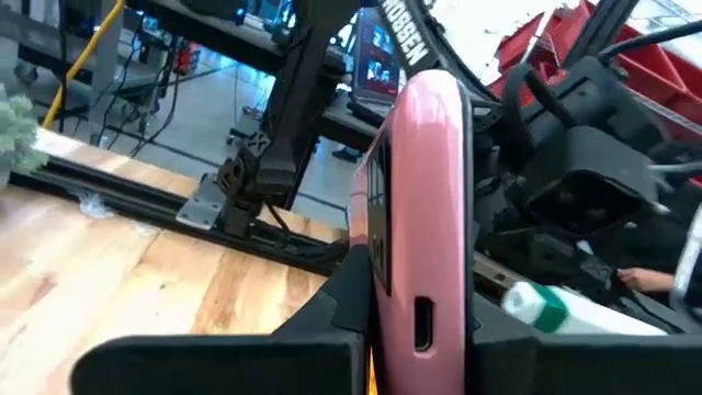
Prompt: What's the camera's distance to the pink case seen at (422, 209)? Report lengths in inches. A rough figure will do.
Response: 2

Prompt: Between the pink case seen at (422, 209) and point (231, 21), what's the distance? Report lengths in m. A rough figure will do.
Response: 0.81

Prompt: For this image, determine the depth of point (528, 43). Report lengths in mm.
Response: 2117

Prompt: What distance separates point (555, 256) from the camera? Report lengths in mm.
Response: 198

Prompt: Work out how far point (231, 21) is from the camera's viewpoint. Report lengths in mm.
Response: 732

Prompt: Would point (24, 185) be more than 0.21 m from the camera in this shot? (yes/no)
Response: yes

